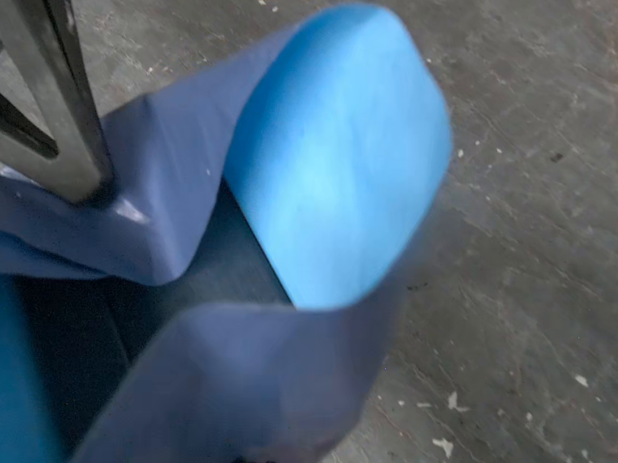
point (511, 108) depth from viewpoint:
31.2 centimeters
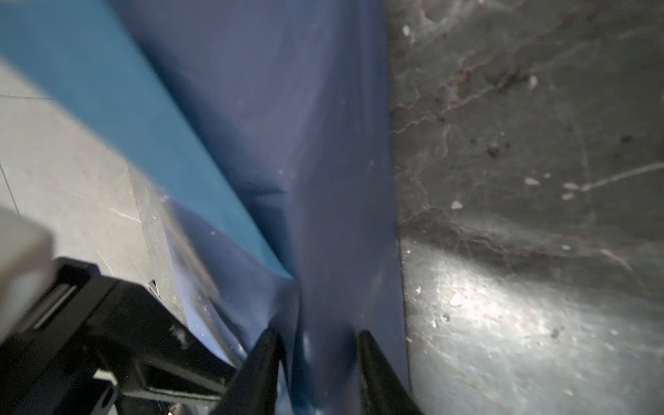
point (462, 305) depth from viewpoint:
11.5 centimeters
